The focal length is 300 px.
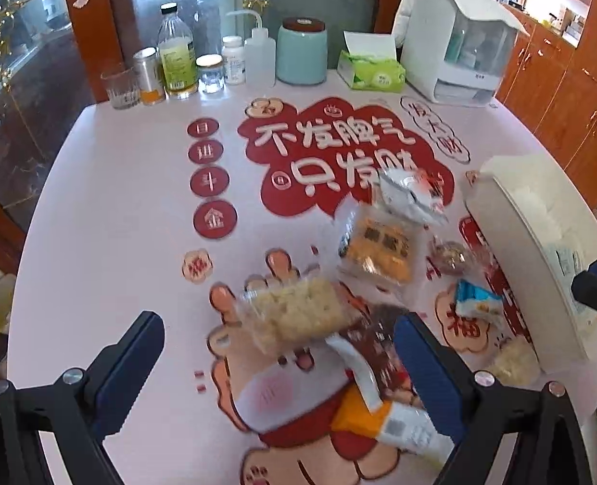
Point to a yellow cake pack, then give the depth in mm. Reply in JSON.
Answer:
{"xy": [379, 252], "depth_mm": 296}

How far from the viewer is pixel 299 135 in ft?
1.502

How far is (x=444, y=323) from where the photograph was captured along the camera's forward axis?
0.994 ft

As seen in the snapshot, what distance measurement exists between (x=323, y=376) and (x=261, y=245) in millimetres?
162

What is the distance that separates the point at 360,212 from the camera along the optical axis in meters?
0.323

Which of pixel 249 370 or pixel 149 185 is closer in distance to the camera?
pixel 249 370

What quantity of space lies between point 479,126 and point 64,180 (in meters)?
0.854

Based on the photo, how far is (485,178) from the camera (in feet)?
1.130

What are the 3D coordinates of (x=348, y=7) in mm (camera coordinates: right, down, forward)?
(131, -546, 526)

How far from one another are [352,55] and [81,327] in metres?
0.674

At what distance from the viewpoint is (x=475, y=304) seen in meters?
0.294

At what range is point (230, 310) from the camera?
29.3 centimetres

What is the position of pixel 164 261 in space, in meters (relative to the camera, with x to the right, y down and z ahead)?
(-0.153, 0.023, 0.315)

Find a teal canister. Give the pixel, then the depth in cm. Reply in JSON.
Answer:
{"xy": [302, 52], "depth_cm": 49.1}

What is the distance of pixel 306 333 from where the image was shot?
0.260 m

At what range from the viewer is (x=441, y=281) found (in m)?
0.332

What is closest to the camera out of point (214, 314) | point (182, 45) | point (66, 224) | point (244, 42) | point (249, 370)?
point (249, 370)

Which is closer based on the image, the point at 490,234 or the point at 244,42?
the point at 490,234

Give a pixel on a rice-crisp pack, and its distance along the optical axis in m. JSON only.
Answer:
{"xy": [295, 314], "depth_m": 0.265}

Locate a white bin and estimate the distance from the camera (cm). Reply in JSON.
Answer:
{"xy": [518, 245], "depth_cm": 30.5}

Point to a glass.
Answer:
(120, 88)

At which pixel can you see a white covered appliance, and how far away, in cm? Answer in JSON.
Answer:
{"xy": [456, 43], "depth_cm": 44.8}

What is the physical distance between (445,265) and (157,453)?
371 millimetres
